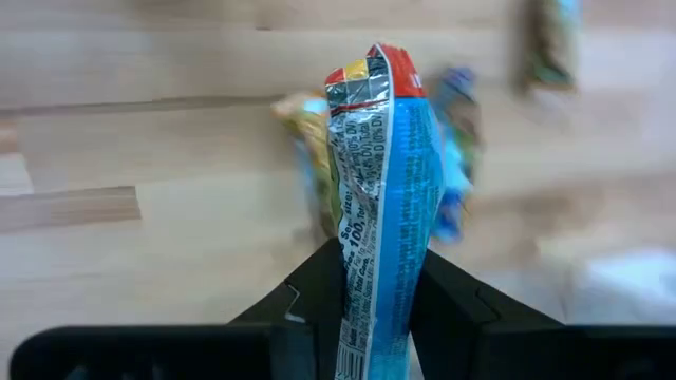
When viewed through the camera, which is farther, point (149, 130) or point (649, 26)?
point (649, 26)

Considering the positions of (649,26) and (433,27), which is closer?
(433,27)

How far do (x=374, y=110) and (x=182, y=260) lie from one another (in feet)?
0.680

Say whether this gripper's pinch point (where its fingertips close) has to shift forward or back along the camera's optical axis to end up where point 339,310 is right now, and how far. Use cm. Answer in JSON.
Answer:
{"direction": "back", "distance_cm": 2.4}

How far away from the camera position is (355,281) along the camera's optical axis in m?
0.085

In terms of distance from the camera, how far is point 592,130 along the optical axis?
0.972 feet

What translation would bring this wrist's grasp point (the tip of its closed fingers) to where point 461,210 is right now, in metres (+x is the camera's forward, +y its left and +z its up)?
(0.141, -0.078, 0.006)

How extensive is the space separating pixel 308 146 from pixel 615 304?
0.300 m

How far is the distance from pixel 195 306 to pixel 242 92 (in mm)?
153

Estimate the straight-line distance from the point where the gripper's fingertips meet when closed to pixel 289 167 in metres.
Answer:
0.137

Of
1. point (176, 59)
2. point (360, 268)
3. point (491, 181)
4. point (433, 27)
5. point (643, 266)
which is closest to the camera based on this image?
point (360, 268)

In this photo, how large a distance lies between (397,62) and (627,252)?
0.413 m

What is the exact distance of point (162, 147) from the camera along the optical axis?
0.209m

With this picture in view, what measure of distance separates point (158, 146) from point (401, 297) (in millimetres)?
186

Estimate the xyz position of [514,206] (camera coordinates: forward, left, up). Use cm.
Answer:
(29.6, -15.1, -1.1)

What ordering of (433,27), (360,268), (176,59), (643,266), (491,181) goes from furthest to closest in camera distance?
(643,266)
(491,181)
(433,27)
(176,59)
(360,268)

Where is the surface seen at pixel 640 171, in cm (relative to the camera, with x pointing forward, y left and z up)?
(32.6, -28.9, 2.1)

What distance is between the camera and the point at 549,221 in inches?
12.28

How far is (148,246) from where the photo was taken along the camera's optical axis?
223mm

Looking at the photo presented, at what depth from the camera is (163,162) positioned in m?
0.212

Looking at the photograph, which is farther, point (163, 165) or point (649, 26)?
point (649, 26)

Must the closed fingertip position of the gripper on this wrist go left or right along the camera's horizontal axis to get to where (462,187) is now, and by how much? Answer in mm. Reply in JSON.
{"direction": "right", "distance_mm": 78}

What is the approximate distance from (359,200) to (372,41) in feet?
0.590

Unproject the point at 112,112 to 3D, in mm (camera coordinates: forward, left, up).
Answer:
(197, 133, 47)

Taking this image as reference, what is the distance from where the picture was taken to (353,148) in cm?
7.4

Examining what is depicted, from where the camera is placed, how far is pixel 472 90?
0.235 m

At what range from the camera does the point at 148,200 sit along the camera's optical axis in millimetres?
215
